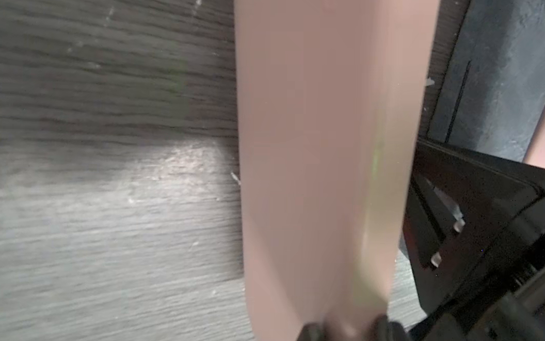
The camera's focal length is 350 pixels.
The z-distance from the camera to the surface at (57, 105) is 4.6 inches.
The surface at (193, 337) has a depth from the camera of 6.8 inches.
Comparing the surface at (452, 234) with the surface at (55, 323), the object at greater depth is the surface at (55, 323).
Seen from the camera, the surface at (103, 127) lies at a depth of 4.9 inches.
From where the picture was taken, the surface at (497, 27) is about 5.7 inches away.
